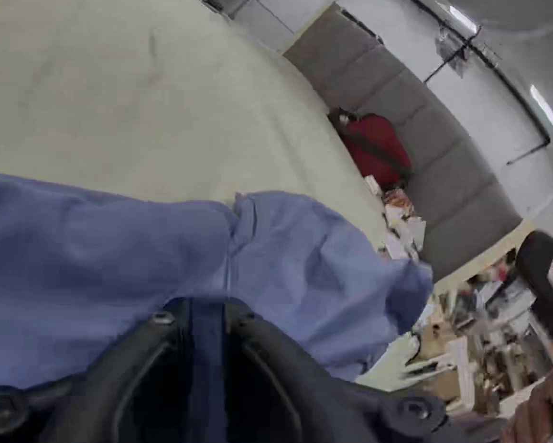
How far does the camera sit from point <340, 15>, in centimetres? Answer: 94
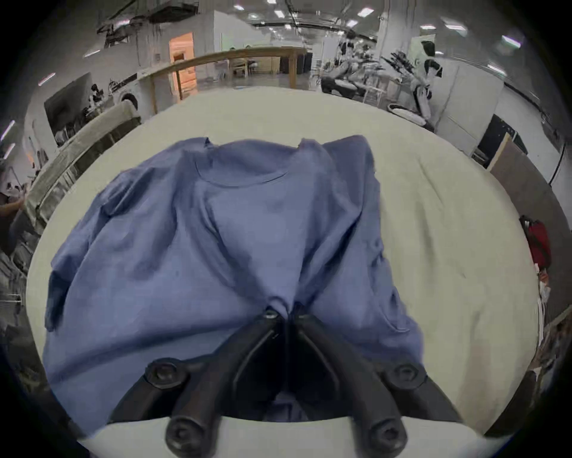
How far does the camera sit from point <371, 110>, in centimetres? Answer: 50
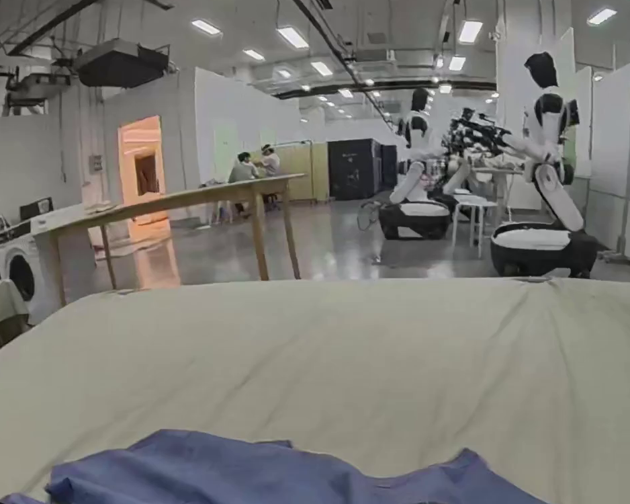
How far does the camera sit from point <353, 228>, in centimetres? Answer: 492
